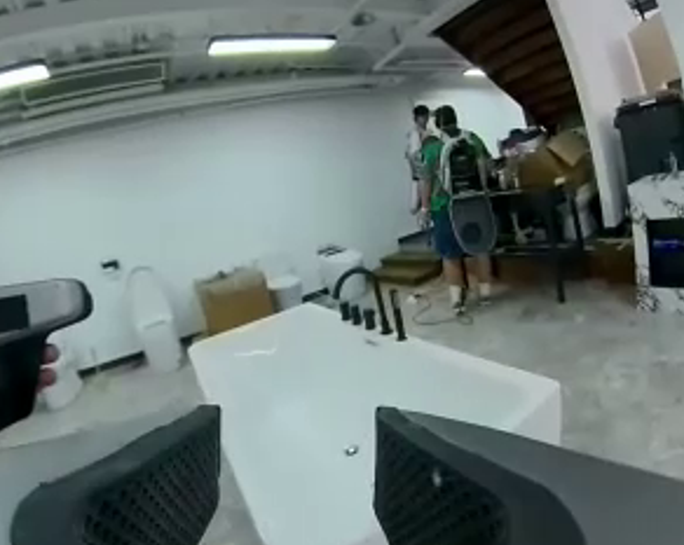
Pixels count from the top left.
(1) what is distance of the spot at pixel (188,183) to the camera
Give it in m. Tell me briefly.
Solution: Its depth is about 3.58 meters.
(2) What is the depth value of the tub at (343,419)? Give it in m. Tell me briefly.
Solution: Maybe 1.63 meters.
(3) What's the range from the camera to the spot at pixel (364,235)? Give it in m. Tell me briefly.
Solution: Close to 4.75 meters.
